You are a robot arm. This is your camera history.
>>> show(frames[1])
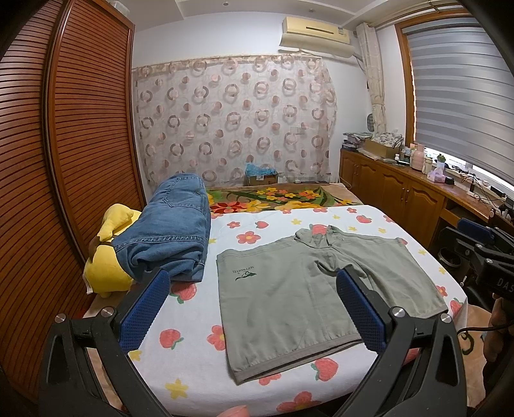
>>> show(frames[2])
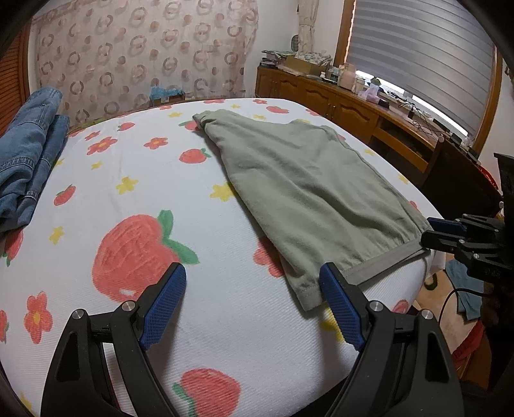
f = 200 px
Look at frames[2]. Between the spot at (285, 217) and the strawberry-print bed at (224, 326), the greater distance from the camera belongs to the spot at (285, 217).
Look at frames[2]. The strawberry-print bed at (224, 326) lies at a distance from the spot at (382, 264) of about 12.3 centimetres.
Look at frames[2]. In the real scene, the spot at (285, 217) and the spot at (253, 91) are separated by 221.7 centimetres, point to point.
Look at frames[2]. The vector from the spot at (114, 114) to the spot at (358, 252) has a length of 210.4 centimetres.
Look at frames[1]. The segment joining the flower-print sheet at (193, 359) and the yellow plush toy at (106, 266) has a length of 42.2 centimetres.
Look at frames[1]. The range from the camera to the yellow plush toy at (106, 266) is 44.0 centimetres.
